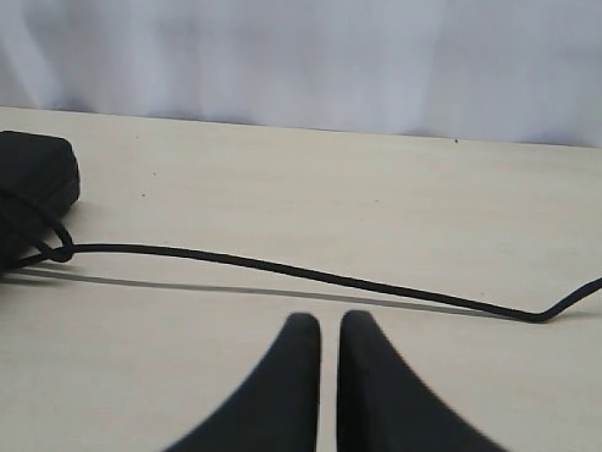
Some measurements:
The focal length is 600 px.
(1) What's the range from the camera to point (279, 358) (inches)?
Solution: 3.7 inches
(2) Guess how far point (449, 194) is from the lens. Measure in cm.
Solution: 59.5 centimeters
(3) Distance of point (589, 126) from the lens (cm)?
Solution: 68.1 centimeters
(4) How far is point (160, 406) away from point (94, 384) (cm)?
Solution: 4.5 centimeters
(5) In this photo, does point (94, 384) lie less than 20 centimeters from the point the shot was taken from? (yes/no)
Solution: No
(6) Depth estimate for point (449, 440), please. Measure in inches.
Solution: 2.8 inches
